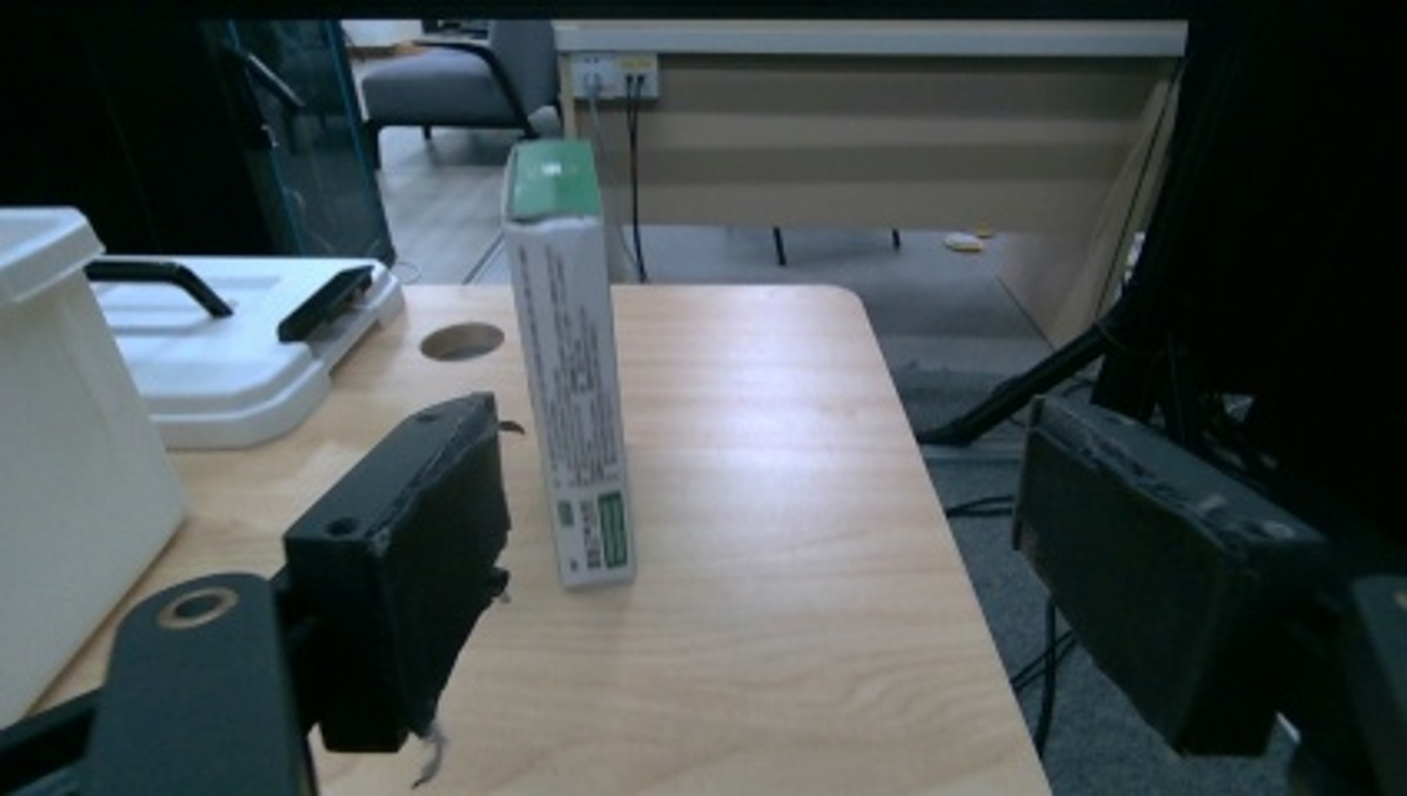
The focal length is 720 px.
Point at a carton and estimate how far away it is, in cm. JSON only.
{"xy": [569, 363], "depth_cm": 21.7}
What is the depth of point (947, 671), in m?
0.238
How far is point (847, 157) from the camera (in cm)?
146.6
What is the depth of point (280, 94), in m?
1.404
